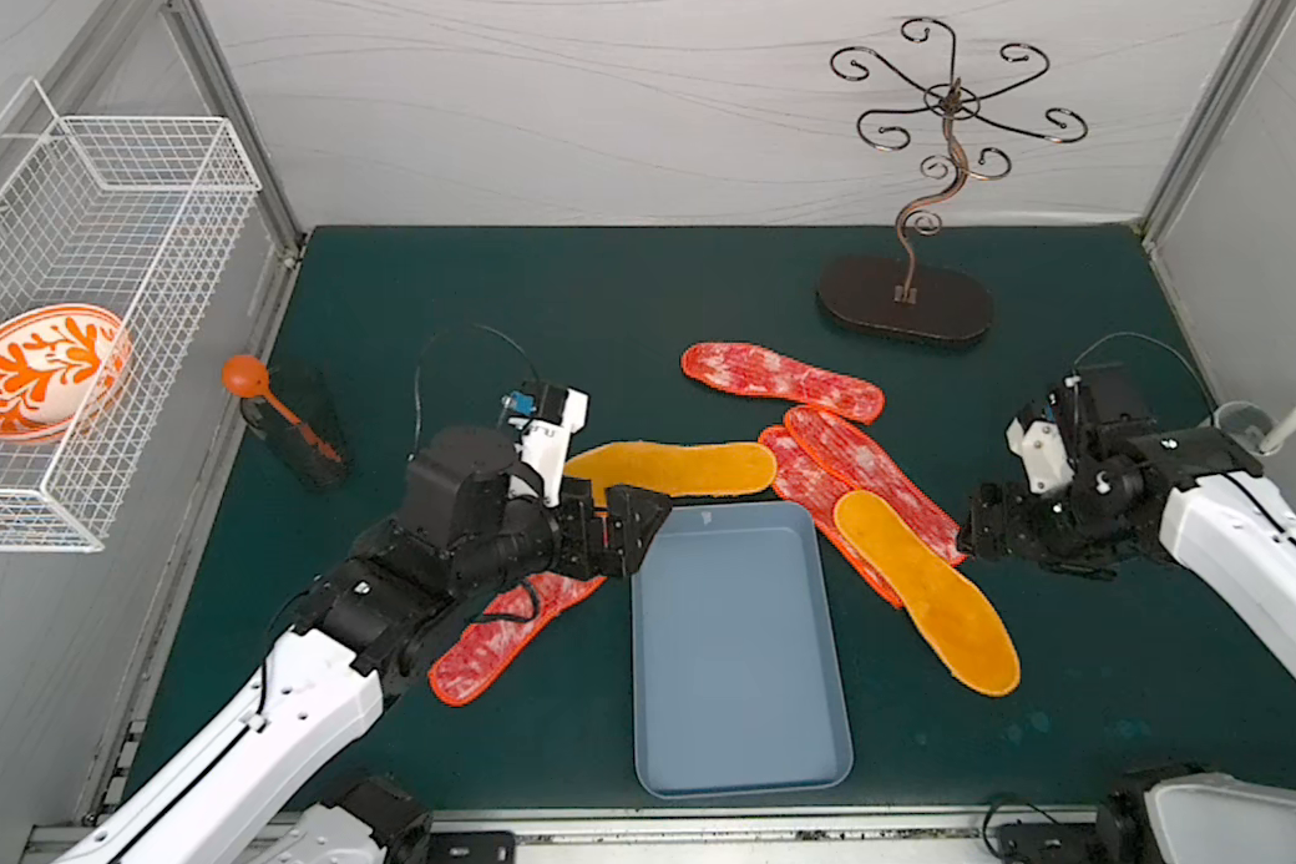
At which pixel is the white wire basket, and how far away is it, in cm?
(5, 388), 65.8 cm
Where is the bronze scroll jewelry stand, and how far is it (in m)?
(885, 293), 1.154 m
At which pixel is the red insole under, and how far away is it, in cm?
(795, 480), 99.5 cm
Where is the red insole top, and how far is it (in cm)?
(725, 367), 109.2 cm
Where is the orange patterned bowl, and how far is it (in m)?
(36, 373), 0.675 m
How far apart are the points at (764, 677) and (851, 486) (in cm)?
22.7
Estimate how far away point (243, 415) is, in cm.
88.9
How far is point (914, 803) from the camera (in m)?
0.817
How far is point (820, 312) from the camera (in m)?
1.164
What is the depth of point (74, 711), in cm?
82.9
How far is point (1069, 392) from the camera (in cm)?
71.1
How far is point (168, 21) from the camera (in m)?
0.990
